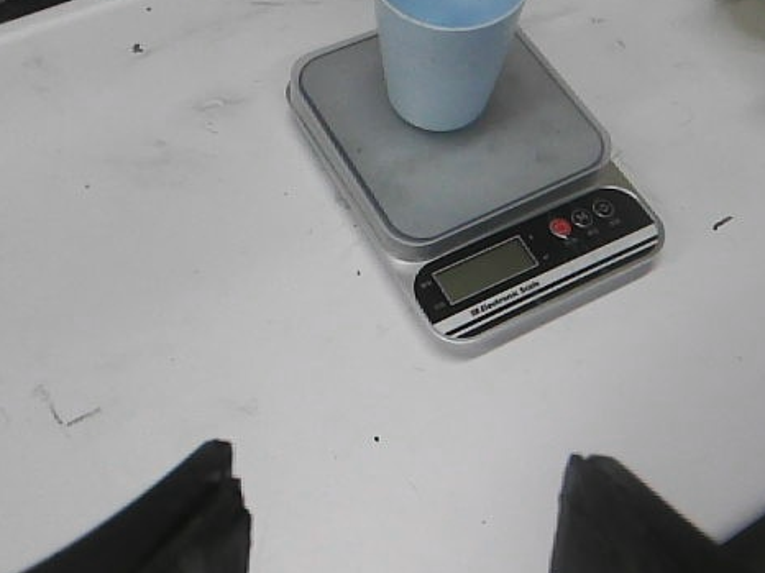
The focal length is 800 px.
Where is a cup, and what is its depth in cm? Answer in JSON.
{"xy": [457, 12], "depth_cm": 42.4}
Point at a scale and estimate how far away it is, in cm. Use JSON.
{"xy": [504, 220], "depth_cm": 43.0}
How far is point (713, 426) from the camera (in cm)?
40.8
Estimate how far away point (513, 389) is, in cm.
41.2
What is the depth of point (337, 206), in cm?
46.3
